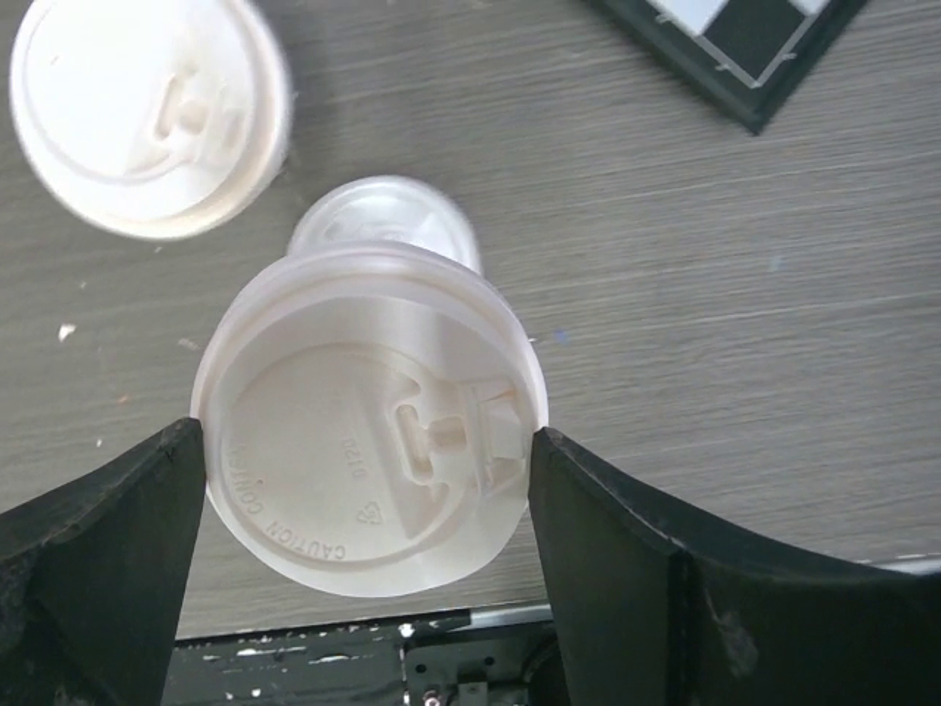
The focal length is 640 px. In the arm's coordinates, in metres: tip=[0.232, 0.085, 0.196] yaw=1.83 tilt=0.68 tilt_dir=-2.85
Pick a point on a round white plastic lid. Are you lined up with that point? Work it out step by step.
Round white plastic lid: pixel (371, 390)
Going straight down, the gripper lands at: (366, 438)
Offset right in the picture: about 0.001 m
Offset up in the picture: about 0.013 m
Picture right, in the arm's axes = (cos(yaw), sin(yaw)) = (cos(1.83), sin(1.83)) = (-0.256, 0.967)
Picture up, in the arm's axes = (-sin(yaw), cos(yaw)) = (-0.967, -0.256)
Move = offset right * picture right + offset up * picture up = 0.001 * (-0.256, 0.967) + 0.013 * (-0.967, -0.256) = (-0.013, -0.002) m
Target = tip + move = (0.232, 0.085) + (-0.013, -0.002) = (0.219, 0.083) m
Distance to move = sqrt((-0.013)^2 + (-0.002)^2) = 0.013 m
Lined up (within 0.02 m)? 0.013 < 0.02, so yes
